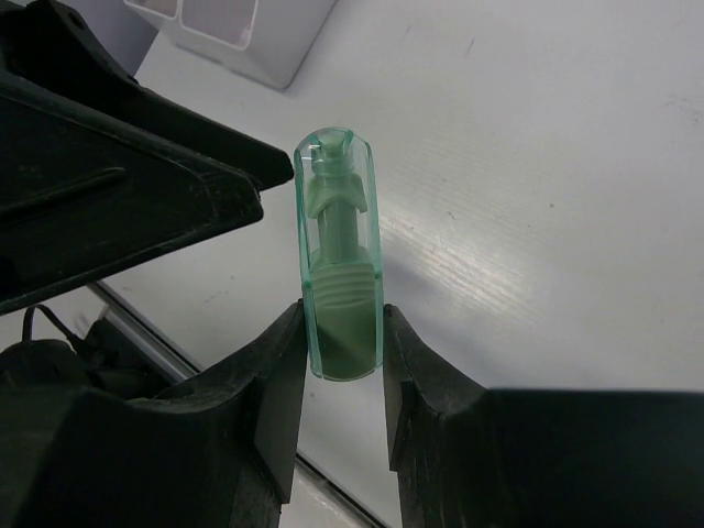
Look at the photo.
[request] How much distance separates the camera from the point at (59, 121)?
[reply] 10.7 centimetres
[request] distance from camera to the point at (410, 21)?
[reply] 40.2 centimetres
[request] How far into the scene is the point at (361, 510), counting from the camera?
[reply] 34.5 centimetres
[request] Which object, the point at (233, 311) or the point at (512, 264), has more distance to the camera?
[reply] The point at (233, 311)
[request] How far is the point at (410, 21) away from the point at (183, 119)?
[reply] 30.1 centimetres
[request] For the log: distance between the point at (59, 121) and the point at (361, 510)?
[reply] 34.3 centimetres
